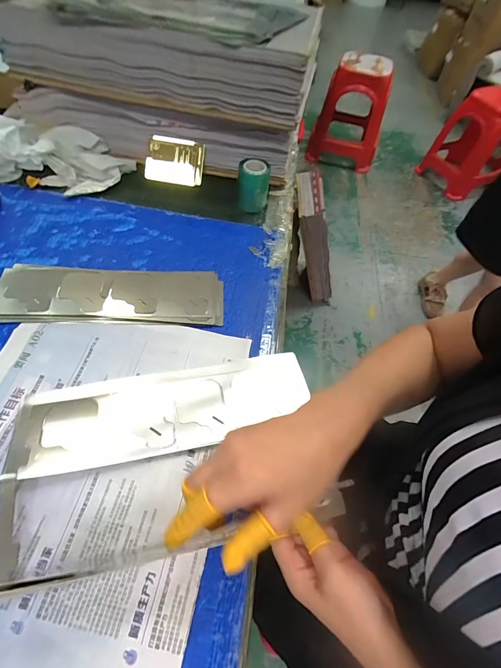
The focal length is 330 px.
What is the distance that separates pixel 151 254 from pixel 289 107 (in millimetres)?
287

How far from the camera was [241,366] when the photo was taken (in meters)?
0.38

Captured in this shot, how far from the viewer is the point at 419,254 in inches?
65.92

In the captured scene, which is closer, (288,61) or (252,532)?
(252,532)

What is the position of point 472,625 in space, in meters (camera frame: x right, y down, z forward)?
(0.117, 0.155, 0.172)

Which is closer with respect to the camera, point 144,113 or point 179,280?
point 179,280

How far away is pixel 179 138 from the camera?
0.55 meters

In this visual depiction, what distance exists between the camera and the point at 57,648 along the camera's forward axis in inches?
9.07

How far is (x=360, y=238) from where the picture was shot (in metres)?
1.69

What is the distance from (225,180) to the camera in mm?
587

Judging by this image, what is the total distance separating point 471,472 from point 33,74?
731 mm

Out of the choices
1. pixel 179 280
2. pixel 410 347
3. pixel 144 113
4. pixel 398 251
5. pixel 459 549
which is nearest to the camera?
pixel 459 549

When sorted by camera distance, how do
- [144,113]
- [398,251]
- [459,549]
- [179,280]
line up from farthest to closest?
[398,251], [144,113], [179,280], [459,549]

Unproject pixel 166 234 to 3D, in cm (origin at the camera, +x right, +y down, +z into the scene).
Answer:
(-12.7, -15.0, 49.2)

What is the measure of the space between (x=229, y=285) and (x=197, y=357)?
119mm

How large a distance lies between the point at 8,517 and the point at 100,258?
31.9 centimetres

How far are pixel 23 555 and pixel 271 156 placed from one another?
60.8cm

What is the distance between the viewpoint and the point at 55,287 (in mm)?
407

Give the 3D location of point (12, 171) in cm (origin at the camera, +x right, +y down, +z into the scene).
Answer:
(-38.8, -26.4, 52.7)

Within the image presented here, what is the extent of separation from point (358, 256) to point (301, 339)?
598 millimetres

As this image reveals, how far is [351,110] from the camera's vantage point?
5.937 feet

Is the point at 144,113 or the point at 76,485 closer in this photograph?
the point at 76,485

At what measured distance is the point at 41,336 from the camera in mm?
374
